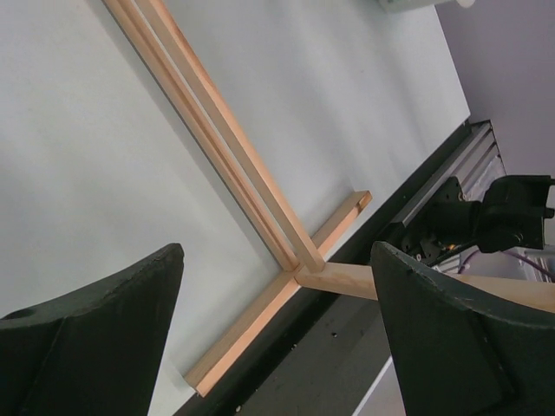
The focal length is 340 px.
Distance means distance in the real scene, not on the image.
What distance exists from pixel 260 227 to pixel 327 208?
10.1 centimetres

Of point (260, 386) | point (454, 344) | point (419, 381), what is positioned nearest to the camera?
point (454, 344)

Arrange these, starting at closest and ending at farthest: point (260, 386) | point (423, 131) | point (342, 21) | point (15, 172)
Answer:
point (15, 172)
point (260, 386)
point (342, 21)
point (423, 131)

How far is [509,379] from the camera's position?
0.062m

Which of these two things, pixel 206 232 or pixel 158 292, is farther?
pixel 206 232

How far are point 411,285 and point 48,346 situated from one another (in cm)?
9.4

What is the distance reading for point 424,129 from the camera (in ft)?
1.735

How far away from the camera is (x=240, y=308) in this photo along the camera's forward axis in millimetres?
309

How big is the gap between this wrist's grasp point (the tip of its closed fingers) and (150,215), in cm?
15.6

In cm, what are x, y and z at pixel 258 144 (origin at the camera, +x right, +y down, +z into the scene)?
(-2.1, -6.6, 33.5)

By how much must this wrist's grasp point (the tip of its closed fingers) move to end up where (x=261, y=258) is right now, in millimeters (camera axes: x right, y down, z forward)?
(-17, 29, 178)

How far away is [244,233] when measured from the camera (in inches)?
12.51

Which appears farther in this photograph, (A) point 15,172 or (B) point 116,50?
(B) point 116,50

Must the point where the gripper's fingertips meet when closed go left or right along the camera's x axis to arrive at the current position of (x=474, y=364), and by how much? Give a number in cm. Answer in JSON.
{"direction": "right", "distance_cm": 4.3}

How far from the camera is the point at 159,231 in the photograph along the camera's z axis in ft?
0.890

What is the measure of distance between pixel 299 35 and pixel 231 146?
0.194 metres

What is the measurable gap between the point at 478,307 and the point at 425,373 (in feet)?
0.101

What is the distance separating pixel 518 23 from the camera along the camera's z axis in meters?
0.571

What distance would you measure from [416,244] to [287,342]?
242 millimetres

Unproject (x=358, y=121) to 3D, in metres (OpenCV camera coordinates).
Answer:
(0.099, -0.113, 0.431)

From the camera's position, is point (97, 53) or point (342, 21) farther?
point (342, 21)

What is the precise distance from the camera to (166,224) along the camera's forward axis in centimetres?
27.5

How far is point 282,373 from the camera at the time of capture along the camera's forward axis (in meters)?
0.328

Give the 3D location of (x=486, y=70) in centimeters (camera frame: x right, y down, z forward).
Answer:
(38.8, -26.5, 63.3)

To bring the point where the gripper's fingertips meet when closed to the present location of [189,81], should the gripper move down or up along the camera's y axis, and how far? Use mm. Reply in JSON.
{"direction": "up", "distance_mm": 115}

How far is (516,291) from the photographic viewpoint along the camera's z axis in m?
0.182

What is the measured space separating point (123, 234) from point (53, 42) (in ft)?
0.474
